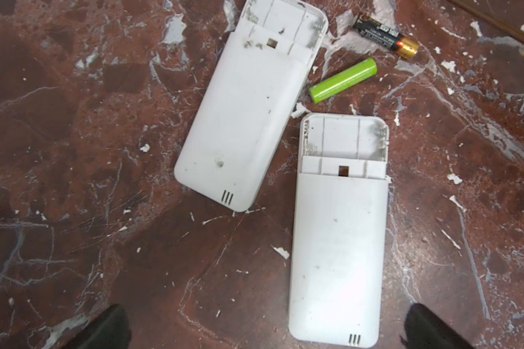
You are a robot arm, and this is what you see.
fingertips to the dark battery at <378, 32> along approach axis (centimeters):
13
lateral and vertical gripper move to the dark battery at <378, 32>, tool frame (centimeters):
right 7, then up 8
